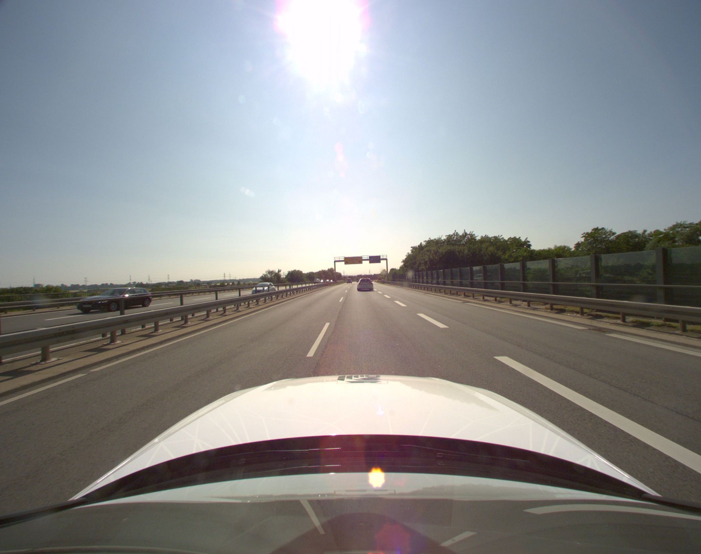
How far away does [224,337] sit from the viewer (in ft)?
23.5

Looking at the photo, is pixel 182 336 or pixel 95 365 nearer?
pixel 95 365

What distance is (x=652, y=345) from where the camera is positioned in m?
5.49

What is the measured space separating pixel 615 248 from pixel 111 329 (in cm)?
9083

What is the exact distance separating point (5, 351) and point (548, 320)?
12493mm

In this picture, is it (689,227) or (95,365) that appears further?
(689,227)

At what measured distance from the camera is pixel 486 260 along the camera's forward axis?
5612 centimetres

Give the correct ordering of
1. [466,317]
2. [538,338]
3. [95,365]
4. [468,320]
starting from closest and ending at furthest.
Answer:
[95,365] < [538,338] < [468,320] < [466,317]

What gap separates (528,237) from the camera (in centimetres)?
7551

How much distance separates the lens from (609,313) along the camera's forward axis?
8.92 meters

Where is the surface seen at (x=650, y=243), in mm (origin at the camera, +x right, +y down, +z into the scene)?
(66022, -7070, 58734)

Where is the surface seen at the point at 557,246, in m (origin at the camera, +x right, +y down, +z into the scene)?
(60.83, -8.52, 79.00)

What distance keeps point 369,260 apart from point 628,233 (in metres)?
64.0

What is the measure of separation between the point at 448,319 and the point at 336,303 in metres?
8.34

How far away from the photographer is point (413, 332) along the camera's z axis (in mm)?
7296

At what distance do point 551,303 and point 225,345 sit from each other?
37.2 feet

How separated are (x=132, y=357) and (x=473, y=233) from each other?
233 feet

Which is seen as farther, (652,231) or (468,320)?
(652,231)

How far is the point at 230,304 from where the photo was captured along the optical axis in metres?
11.2

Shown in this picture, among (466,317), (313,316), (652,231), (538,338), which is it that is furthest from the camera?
(652,231)

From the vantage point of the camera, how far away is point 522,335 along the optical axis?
6620mm

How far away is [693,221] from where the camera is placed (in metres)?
56.9

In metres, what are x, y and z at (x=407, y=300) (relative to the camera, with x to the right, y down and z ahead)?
(3.37, 1.62, 16.92)
